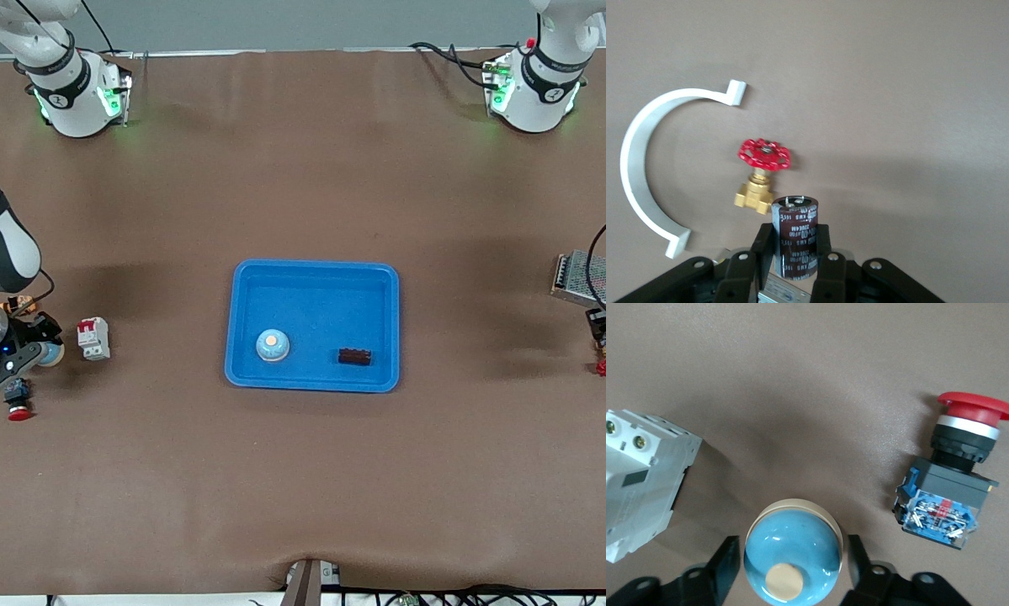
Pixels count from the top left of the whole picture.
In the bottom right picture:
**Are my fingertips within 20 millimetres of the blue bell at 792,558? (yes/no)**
no

